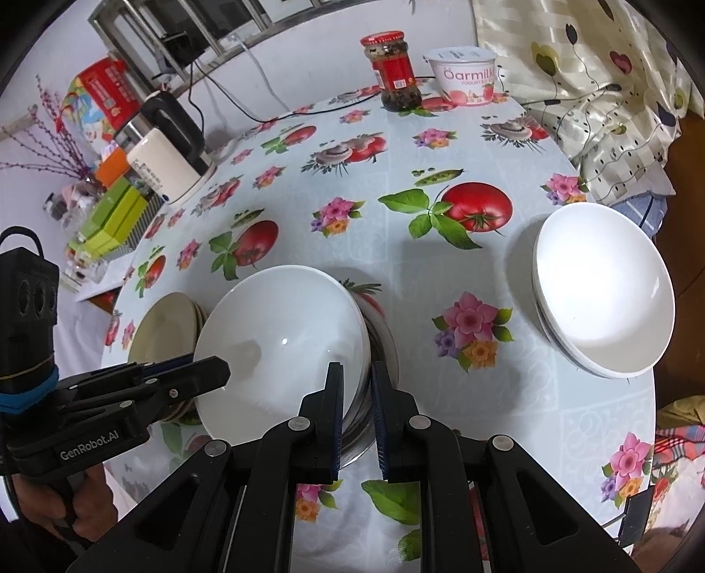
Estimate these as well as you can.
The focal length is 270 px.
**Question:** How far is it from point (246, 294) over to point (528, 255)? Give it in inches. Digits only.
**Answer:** 8.4

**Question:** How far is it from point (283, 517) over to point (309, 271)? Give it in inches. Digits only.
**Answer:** 4.9

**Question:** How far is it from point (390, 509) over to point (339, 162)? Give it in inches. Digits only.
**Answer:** 14.6

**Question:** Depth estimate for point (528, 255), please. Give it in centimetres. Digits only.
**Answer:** 18.3

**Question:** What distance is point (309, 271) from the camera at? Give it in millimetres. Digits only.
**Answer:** 151

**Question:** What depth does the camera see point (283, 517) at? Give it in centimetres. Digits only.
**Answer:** 4.4

